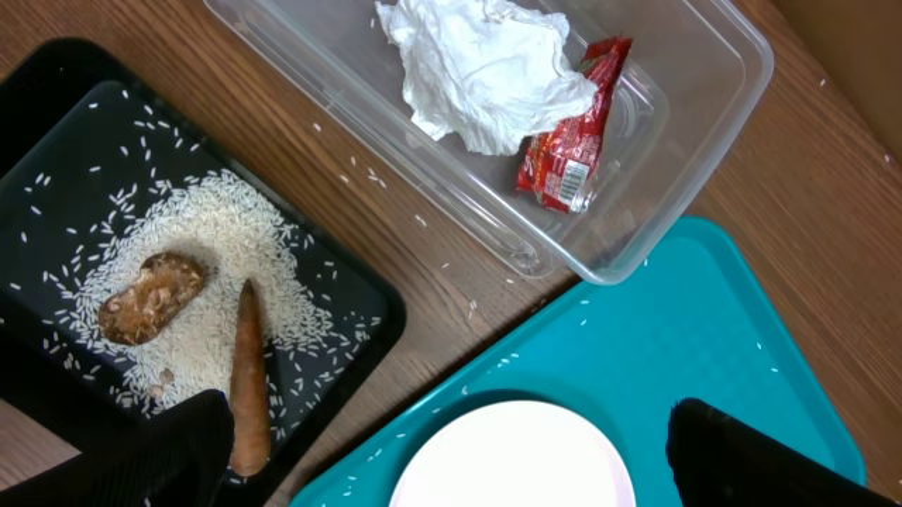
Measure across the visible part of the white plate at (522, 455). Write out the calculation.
True size ≈ 15.3 cm
Edges: (416, 454), (618, 454)
Size in the image = 618 - 416 = 202 px
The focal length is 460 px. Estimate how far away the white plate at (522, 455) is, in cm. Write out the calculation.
Depth = focal length × true size / size in the image = 460 × 15.3 / 202 = 34.8 cm
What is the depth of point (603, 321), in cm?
36.1
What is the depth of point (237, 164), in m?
0.308
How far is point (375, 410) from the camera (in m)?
0.329
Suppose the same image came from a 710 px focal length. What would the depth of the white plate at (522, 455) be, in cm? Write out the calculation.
Depth = focal length × true size / size in the image = 710 × 15.3 / 202 = 53.8 cm
